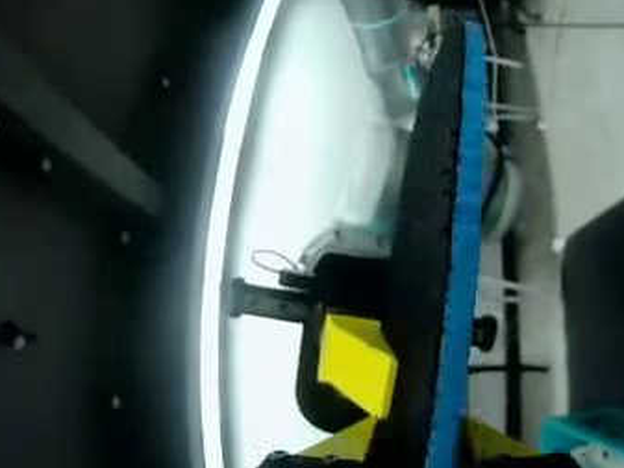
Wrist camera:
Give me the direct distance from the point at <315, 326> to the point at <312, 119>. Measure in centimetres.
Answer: 352.6 centimetres
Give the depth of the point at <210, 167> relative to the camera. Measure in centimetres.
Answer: 314.8 centimetres
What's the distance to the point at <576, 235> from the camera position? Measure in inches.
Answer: 28.0 inches
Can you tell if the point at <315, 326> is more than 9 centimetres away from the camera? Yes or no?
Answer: yes
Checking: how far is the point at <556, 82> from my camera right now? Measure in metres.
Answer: 2.149 metres
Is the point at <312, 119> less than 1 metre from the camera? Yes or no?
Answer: no
